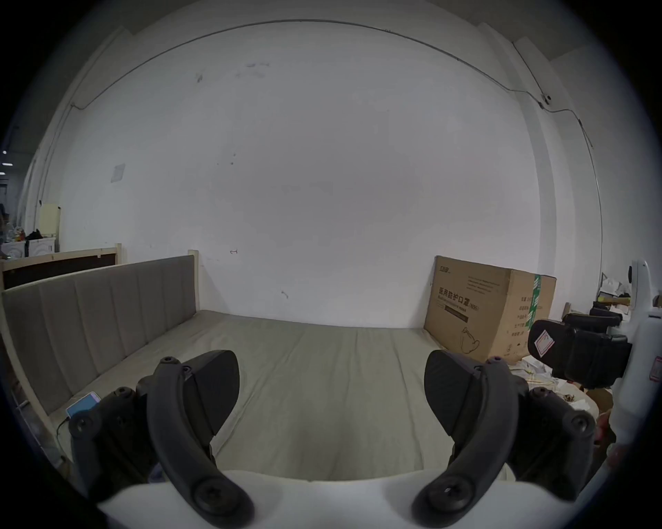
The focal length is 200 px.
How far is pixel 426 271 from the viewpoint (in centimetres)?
114.4

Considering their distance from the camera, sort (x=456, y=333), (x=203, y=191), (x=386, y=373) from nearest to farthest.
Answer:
(x=386, y=373) < (x=456, y=333) < (x=203, y=191)

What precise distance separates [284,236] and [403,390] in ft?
3.087

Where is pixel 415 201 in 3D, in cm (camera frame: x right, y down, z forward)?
(51.1, -38.7, 108.3)

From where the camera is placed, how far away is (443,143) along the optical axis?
40.47 inches

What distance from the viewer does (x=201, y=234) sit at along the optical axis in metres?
1.037

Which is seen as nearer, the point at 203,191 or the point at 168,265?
the point at 168,265

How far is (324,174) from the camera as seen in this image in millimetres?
1041

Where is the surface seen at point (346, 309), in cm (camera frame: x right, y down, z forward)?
(8.9, 26.3, 114.4)

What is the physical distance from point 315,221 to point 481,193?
47.31 inches

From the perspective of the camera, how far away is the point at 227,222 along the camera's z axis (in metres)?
1.042

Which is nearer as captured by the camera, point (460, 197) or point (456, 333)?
point (456, 333)

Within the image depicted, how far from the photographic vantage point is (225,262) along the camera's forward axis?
1.069 metres

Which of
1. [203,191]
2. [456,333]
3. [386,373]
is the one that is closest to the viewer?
[386,373]

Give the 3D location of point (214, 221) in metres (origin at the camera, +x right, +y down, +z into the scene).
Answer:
(-0.706, -0.264, 1.035)

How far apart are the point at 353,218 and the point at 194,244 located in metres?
0.991

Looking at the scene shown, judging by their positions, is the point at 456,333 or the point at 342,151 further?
the point at 342,151

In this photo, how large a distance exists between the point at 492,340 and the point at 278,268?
1.134m

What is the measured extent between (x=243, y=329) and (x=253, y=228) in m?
0.564

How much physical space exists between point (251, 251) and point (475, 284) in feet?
3.938

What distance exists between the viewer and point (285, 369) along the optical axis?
662 mm

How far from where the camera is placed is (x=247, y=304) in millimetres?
1106

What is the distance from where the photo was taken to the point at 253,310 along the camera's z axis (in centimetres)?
111.3
